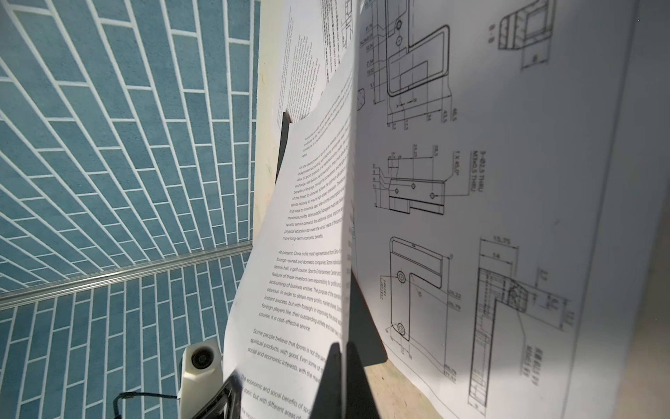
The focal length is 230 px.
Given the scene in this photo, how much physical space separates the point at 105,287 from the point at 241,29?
2.876 ft

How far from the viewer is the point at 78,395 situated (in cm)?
63.3

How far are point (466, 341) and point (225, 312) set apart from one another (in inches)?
35.06

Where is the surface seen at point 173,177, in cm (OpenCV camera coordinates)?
(-41.3, -9.6, 58.5)

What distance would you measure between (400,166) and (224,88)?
46.1 cm

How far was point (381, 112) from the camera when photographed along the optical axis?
0.160m

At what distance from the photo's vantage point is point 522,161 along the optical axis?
0.093m

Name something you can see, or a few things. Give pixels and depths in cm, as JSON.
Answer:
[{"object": "drawing sheet", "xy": [471, 182], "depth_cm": 11.3}]

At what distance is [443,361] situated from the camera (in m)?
0.146

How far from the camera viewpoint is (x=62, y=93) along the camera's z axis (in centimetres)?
37.3

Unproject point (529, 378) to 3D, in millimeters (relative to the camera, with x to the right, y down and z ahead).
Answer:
(84, 66, 104)

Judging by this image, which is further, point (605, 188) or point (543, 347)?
point (543, 347)

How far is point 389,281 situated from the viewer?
0.182m

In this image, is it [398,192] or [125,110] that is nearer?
[398,192]

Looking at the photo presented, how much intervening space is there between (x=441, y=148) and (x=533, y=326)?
86 mm

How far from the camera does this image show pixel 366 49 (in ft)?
0.539

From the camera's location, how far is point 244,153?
0.609 m

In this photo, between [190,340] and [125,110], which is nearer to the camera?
[125,110]
